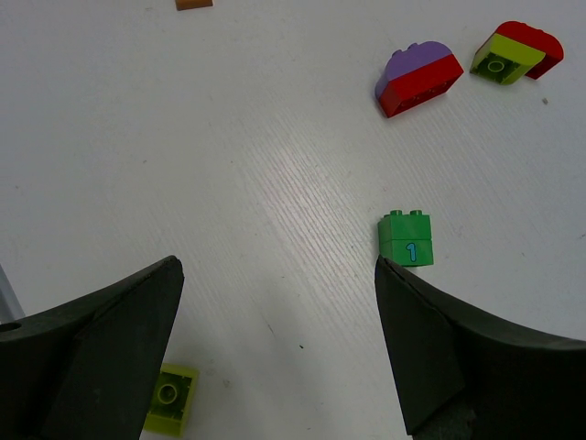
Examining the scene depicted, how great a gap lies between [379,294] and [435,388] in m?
0.057

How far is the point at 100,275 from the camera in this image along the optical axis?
0.281m

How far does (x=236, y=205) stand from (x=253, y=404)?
6.14 inches

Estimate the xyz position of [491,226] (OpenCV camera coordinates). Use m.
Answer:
(0.172, 0.001, 0.309)

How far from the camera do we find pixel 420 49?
0.978ft

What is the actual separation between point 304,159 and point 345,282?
0.110 meters

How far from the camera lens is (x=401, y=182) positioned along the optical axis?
31.1cm

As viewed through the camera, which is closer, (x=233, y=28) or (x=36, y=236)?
(x=36, y=236)

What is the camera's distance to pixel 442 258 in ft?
0.991

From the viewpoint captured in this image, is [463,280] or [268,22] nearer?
[463,280]

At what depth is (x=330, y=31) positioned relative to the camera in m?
0.330

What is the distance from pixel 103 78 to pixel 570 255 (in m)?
0.435

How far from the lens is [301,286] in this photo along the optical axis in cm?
29.0

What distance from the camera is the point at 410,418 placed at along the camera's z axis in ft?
0.349

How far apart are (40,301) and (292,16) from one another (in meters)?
0.324

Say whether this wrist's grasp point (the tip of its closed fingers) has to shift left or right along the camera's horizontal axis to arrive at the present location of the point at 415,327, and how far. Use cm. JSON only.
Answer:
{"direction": "right", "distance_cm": 4.1}

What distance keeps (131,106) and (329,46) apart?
0.605ft

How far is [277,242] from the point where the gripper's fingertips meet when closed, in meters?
0.146

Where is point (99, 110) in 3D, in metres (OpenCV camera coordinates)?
(-0.166, -0.098, 0.303)

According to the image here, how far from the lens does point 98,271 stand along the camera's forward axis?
28.1 cm

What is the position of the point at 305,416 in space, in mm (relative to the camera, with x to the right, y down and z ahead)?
(9, 147, 274)

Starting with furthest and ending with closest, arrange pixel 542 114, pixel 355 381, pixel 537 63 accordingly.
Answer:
pixel 542 114 → pixel 537 63 → pixel 355 381

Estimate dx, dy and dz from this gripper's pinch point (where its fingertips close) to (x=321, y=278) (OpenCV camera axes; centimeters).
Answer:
(2.9, 2.6, 14.3)

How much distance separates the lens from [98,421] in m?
0.087

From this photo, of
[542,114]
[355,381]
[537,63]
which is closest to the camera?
[355,381]

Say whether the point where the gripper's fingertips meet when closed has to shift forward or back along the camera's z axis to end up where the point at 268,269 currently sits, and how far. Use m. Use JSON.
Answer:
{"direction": "forward", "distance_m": 0.141}

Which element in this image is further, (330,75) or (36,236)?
(330,75)
